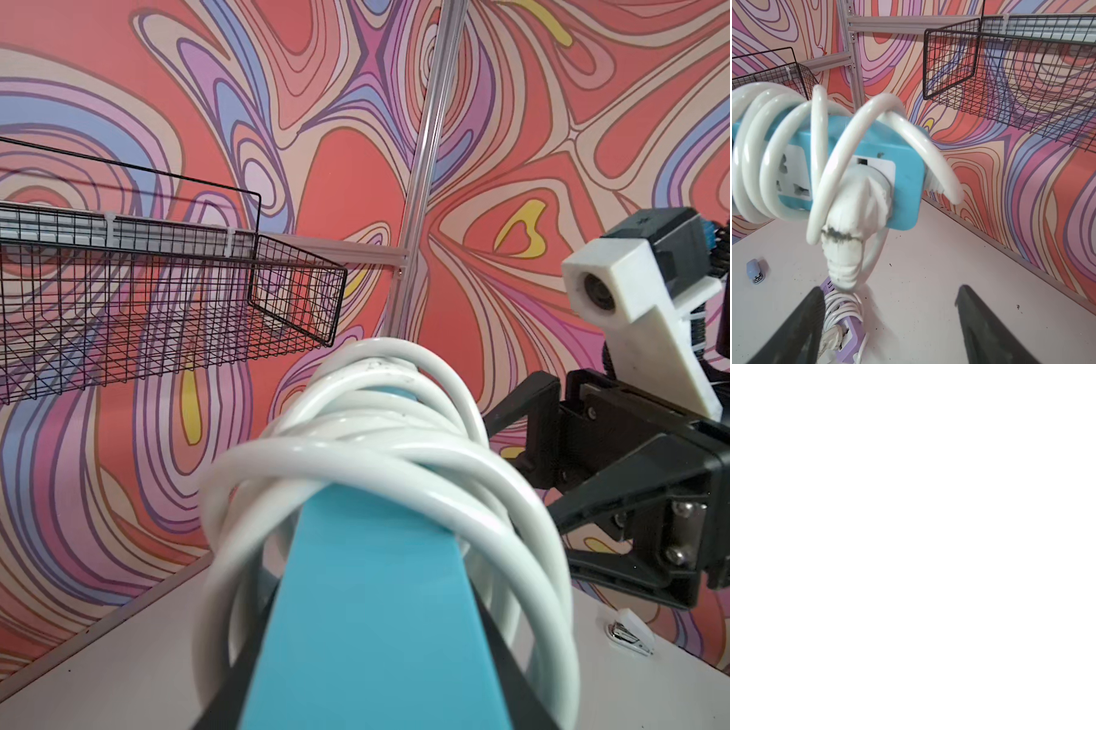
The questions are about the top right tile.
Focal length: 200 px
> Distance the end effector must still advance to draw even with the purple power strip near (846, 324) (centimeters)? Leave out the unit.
16.2
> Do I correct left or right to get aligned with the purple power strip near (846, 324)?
left
